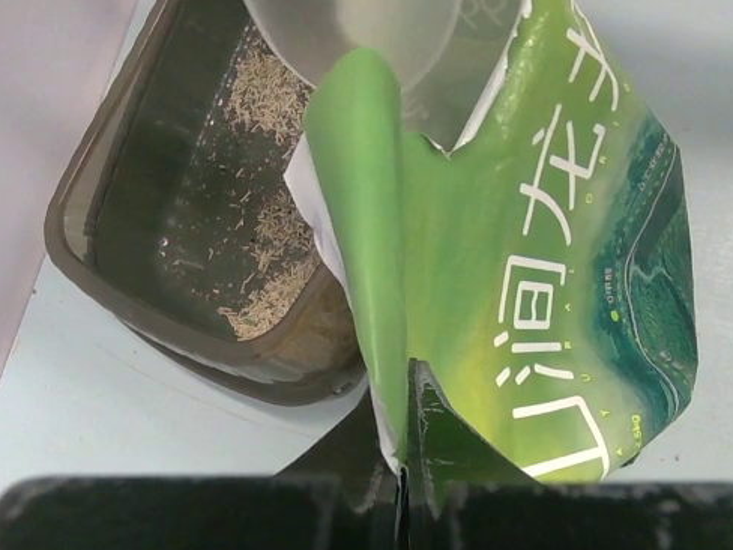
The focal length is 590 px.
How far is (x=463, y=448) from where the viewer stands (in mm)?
90

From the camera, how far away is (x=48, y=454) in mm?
524

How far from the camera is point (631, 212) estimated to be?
211 mm

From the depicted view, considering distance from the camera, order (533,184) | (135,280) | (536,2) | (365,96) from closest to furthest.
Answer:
(365,96) → (536,2) → (533,184) → (135,280)

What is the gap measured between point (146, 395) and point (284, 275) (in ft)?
0.523

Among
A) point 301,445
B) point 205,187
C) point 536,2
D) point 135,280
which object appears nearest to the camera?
point 536,2

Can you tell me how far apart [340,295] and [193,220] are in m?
0.217

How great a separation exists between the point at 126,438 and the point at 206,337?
0.210 metres

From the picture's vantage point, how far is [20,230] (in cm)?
55.3

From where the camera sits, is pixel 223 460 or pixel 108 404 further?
pixel 108 404

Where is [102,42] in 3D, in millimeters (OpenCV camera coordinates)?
(-243, -214, 565)

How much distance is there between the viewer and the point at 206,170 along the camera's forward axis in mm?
497

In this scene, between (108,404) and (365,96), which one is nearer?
(365,96)

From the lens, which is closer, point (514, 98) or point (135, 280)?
point (514, 98)

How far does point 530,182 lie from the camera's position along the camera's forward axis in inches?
6.95

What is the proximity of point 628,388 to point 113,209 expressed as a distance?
385mm

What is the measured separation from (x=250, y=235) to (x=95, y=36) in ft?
0.850

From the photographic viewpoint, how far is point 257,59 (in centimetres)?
49.0

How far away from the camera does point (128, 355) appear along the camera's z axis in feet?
1.655

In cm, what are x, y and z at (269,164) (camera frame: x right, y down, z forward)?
(-7.5, -8.6, 47.0)

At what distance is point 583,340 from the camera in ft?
0.646

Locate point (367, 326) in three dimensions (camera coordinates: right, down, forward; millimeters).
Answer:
(0, 10, 114)

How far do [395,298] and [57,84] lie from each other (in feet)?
1.767
